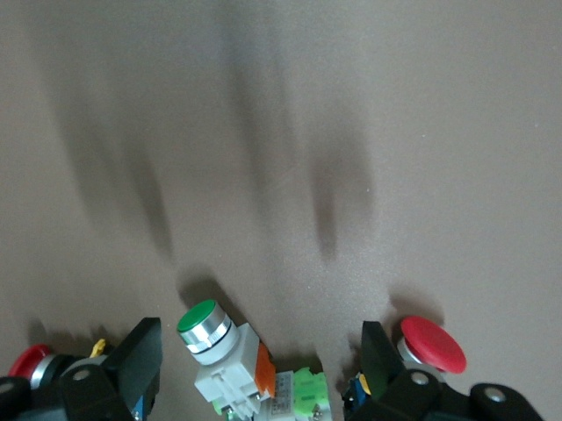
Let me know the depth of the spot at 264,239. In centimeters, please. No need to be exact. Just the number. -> 19
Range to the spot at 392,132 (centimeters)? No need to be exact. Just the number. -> 18
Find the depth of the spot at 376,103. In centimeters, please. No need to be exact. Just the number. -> 17
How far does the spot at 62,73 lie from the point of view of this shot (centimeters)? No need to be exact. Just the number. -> 17
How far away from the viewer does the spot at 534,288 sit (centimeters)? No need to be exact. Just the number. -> 20
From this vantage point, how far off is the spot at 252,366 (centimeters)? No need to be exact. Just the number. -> 19
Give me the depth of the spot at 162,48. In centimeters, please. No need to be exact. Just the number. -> 17
